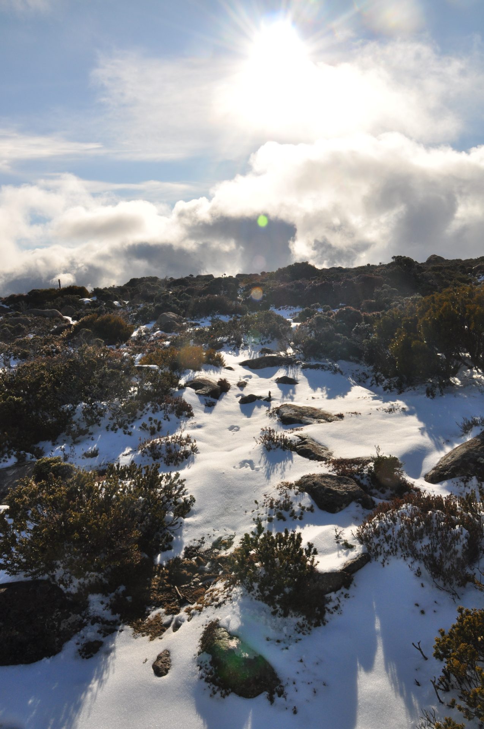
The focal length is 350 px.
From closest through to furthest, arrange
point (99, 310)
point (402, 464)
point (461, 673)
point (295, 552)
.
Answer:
point (461, 673) < point (295, 552) < point (402, 464) < point (99, 310)

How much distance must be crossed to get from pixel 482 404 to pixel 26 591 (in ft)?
35.5

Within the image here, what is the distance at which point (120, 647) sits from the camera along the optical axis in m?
4.45

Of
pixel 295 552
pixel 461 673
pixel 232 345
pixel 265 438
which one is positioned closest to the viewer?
pixel 461 673

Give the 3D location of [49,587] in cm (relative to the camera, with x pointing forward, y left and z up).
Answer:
(496, 269, -312)

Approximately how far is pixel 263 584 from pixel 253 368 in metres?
10.8

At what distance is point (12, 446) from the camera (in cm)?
911

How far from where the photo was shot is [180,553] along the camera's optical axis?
19.1 feet

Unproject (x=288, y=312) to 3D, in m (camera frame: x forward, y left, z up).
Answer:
(24.47, -3.22, 3.58)

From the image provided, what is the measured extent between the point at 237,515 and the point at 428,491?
139 inches

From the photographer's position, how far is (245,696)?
12.4 ft

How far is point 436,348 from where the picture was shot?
11945 millimetres

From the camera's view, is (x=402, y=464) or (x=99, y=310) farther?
(x=99, y=310)

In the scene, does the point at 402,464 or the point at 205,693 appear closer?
the point at 205,693

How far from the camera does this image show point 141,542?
231 inches

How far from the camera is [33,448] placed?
30.1 ft

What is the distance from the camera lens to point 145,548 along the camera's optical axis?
5.84 metres

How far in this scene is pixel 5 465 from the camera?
8695mm

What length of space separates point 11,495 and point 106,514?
181 cm

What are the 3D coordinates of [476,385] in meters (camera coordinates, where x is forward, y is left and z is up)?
(10.67, -7.06, -0.65)

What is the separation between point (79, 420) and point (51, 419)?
0.72 m

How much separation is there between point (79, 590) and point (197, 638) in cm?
186

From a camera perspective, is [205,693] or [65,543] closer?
[205,693]
